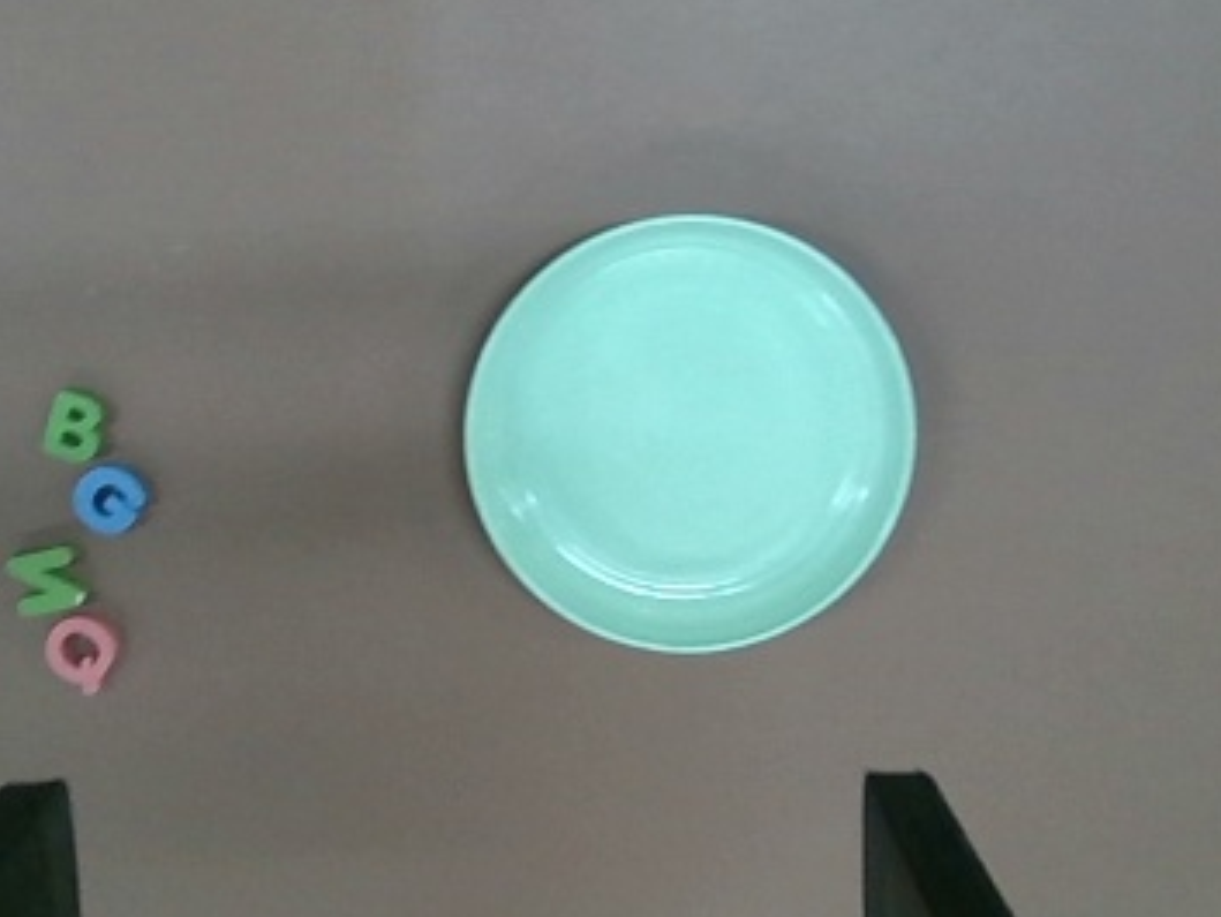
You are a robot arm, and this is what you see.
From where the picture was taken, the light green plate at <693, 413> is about twenty-four inches away.
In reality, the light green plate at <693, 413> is eight inches wide.
